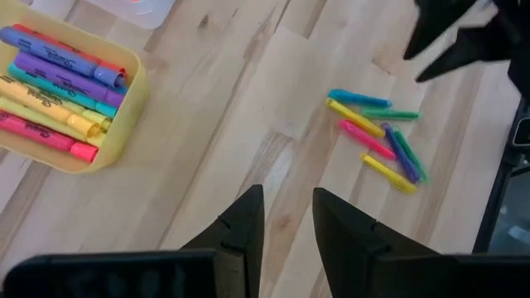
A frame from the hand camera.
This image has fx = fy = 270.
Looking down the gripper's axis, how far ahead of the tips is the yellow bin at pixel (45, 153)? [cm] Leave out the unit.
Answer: 15.9
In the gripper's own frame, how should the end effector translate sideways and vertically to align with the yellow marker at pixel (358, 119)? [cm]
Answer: right by 10.5, down by 2.3
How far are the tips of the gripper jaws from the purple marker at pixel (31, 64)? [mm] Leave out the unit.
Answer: 316
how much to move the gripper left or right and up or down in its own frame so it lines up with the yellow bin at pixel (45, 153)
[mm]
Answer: left by 240, down by 40
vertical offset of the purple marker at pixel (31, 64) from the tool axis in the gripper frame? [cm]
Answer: up by 4.6
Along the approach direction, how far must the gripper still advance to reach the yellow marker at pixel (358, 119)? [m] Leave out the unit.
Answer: 0.239
